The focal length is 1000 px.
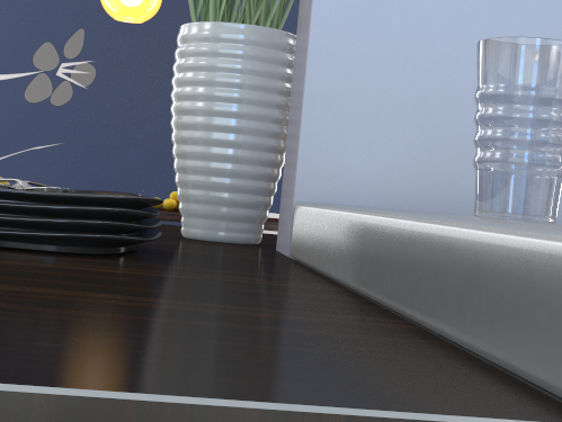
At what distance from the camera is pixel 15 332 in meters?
0.35

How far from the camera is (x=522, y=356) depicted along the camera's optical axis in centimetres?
36

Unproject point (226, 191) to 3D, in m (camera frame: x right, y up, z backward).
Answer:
(-0.06, 0.02, -1.12)

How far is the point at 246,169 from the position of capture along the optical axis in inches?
44.0

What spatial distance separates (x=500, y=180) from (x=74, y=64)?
6.83m

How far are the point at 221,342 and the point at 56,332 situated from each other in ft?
0.20

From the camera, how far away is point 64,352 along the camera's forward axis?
1.05 ft

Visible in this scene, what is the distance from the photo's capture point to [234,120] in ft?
3.63

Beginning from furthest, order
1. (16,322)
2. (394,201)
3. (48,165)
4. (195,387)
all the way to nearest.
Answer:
(48,165) → (394,201) → (16,322) → (195,387)

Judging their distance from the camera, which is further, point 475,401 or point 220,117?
point 220,117

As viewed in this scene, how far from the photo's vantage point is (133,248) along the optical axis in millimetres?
828

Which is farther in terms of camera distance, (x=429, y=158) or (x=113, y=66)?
(x=113, y=66)

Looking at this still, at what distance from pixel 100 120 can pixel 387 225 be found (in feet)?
22.4

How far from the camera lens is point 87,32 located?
7.21 m

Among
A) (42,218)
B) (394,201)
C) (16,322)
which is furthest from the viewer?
(394,201)

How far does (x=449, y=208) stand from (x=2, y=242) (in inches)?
18.3

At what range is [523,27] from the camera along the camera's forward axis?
1.01m

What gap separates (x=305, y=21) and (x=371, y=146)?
15 cm

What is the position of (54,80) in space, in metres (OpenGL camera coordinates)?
(-1.64, 0.94, -7.19)

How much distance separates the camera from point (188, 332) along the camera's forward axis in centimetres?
39

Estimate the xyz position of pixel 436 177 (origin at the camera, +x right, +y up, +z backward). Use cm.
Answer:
(16, 3, -100)

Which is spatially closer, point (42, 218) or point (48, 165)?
point (42, 218)

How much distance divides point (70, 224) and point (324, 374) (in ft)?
1.38
